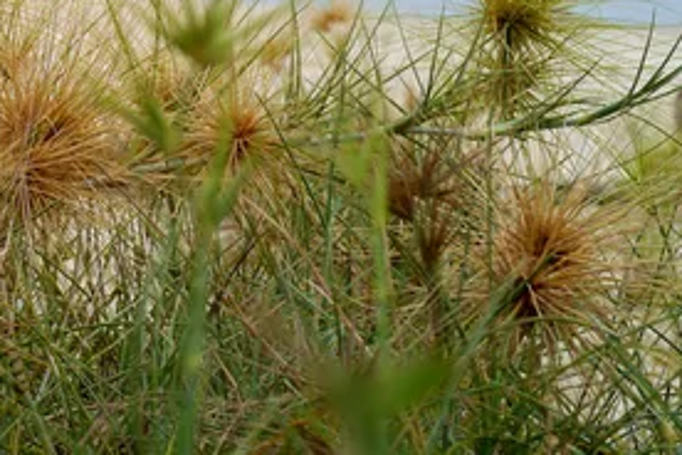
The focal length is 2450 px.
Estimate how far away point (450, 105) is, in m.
2.338
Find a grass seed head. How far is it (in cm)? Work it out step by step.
Location: (557, 260)
Edge pixels: (547, 181), (567, 340)
Size in the image = sqrt((567 - 547)^2 + (340 - 181)^2) = 160 px
True size: about 13.7 cm
Distance from the camera = focal length * true size / size in the image = 2450 * 13.7 / 160 = 209.8 cm
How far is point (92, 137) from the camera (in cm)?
211.9
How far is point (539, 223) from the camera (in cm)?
210.8
